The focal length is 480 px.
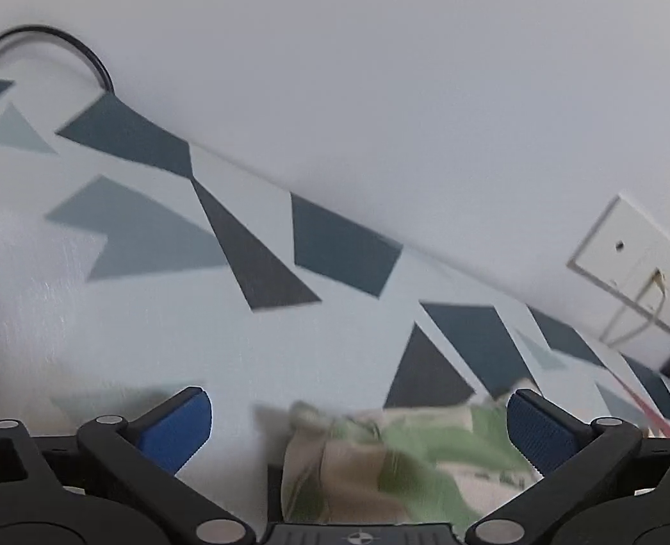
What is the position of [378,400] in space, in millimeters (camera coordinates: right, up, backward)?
(22, -65, -236)

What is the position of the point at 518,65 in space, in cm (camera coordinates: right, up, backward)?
(16.0, 18.4, -36.9)

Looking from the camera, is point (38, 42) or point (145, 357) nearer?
point (145, 357)

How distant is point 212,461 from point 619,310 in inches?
21.03

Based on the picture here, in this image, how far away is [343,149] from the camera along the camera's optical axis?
1.315ft

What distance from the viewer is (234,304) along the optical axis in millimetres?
242

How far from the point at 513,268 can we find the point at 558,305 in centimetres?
8.6

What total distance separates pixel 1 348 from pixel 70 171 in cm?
15.5

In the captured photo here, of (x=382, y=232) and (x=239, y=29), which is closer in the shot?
(x=239, y=29)

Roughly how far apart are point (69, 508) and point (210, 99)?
1.189 ft

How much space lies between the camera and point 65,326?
17.1 centimetres

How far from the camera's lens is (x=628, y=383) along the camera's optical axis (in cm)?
45.8

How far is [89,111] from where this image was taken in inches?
12.73

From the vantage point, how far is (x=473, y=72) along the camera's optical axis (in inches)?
14.63

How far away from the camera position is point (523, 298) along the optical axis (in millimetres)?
492

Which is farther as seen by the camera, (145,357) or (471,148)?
(471,148)

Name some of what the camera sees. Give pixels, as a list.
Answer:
- shirt [396,463]

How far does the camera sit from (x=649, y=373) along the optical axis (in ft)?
1.760
